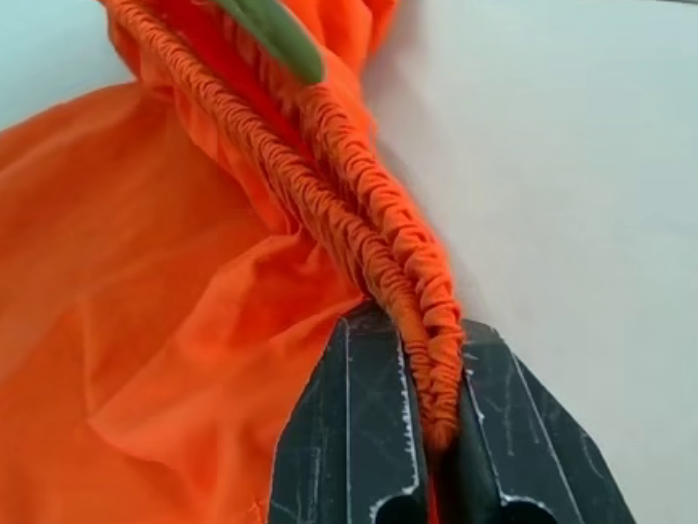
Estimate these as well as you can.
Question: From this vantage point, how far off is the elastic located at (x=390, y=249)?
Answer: 8.2 cm

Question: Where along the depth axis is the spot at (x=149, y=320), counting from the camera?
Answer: 20.1 cm

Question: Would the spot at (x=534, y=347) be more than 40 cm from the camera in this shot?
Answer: no

